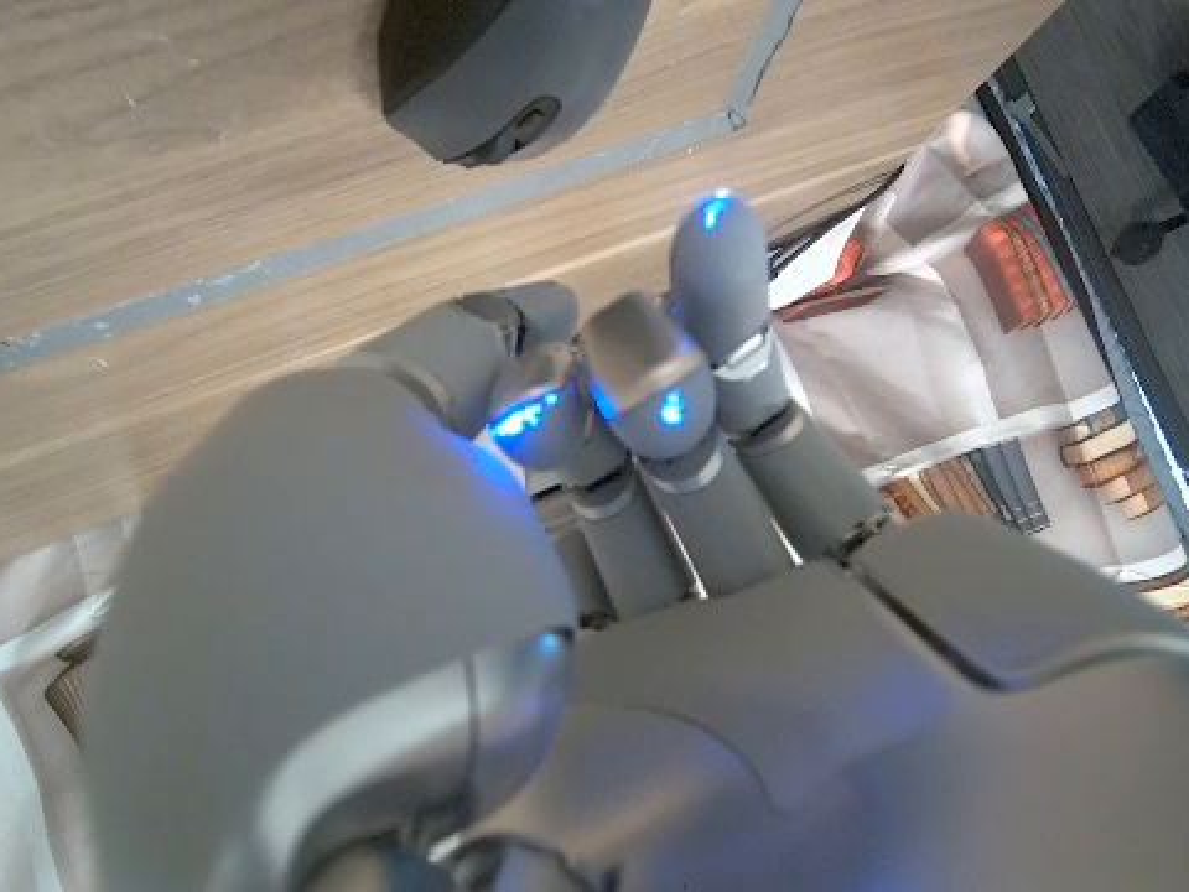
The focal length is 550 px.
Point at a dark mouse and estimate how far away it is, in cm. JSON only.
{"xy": [501, 65], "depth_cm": 15.3}
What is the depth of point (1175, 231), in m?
1.184
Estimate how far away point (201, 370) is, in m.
0.306
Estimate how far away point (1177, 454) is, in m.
1.294
